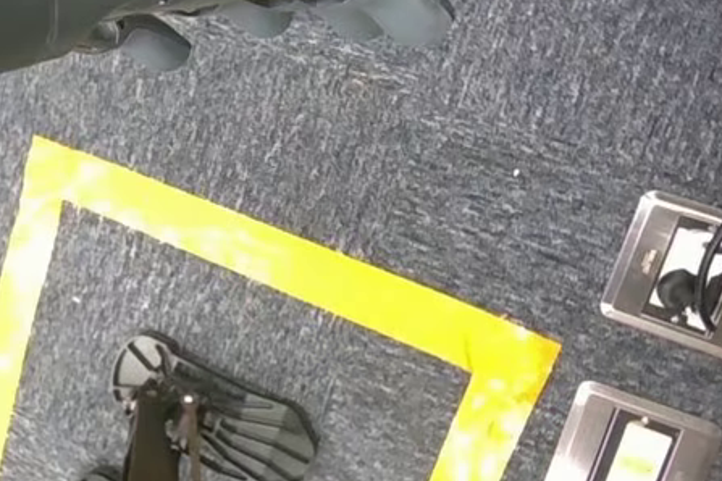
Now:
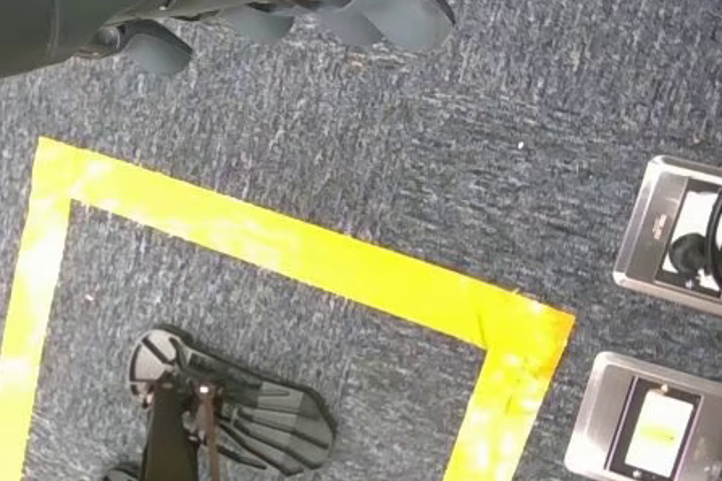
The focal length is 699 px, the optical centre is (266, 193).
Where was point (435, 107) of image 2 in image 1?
[433, 129]
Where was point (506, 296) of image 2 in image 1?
[493, 320]
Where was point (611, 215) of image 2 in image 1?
[602, 247]
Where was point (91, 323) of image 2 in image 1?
[77, 325]
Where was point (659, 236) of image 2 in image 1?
[648, 270]
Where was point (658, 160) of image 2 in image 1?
[651, 195]
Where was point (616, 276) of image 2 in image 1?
[603, 307]
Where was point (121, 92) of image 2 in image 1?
[119, 96]
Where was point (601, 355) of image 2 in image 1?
[585, 384]
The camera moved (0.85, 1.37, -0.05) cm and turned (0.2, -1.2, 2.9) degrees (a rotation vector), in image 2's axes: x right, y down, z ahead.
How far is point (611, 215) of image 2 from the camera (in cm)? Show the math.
Match in image 1: (602, 247)
Lens distortion: small
With the camera's turn undone = (602, 247) rotated by (-0.2, 1.2, -2.9) degrees = (623, 232)
Parallax in y = 232 − 215 = 17 px
Pixels from centre = 232 − 193 = 39 px
Depth = (focal length × move down − pixels from centre × move ahead) / parallax = (699 × 1.37 − 39 × (-0.05)) / 17 = (957.63 − (-1.95)) / 17 = 959.58 / 17 = 56.4 cm
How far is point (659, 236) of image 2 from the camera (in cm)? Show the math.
Match in image 1: (648, 270)
Lens distortion: small
With the camera's turn undone = (648, 270) rotated by (-0.2, 1.2, -2.9) degrees = (671, 253)
Parallax in y = 253 − 236 = 17 px
Pixels from centre = 253 − 193 = 60 px
Depth = (focal length × move down − pixels from centre × move ahead) / parallax = (699 × 1.37 − 60 × (-0.05)) / 17 = (957.63 − (-3)) / 17 = 960.63 / 17 = 56.5 cm
